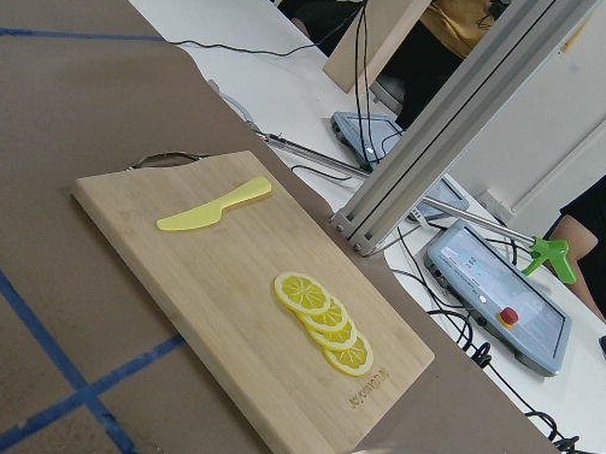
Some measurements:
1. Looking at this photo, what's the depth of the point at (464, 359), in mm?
655 mm.
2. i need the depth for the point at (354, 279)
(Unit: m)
0.618 m.
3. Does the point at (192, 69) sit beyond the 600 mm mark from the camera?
Yep.
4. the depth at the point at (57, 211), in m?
0.491 m.
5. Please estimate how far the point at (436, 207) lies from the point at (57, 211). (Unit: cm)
70.4 cm.
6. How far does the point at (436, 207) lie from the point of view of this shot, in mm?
1024 mm.
